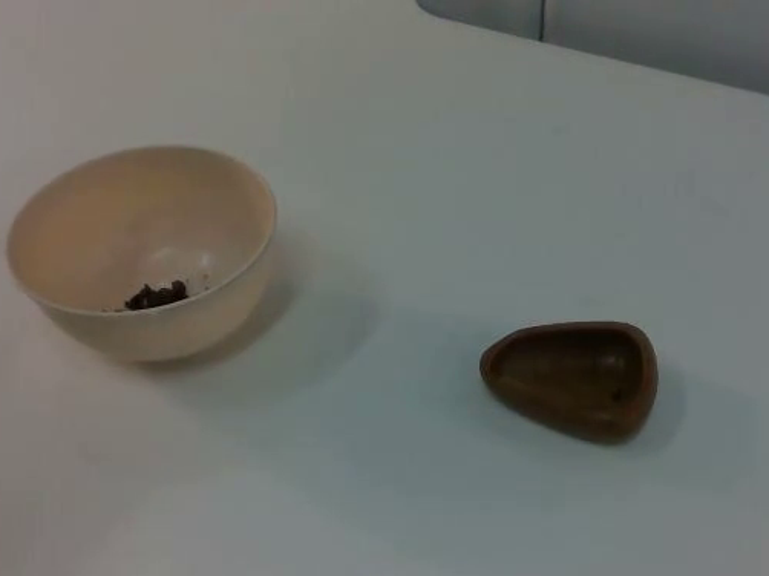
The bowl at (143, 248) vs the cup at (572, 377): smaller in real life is the cup.
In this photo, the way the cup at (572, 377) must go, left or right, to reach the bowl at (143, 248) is left.
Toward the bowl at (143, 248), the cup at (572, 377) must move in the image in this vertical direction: up.
